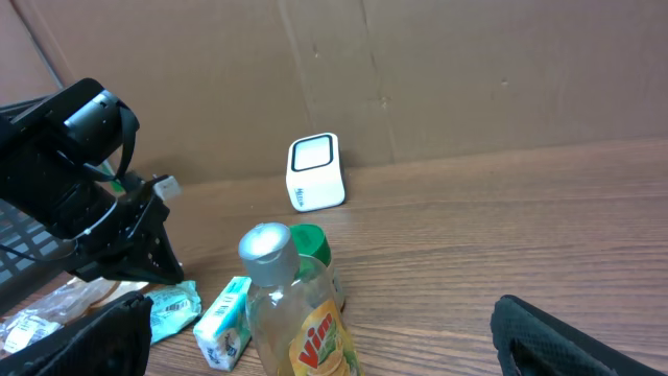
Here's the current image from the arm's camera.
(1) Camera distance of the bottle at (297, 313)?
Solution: 0.193 m.
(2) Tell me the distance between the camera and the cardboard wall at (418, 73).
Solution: 0.546 m.
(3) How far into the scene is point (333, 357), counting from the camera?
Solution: 0.209 m.
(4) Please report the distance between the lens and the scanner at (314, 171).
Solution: 0.534 m.
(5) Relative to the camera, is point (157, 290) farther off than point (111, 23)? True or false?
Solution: False.
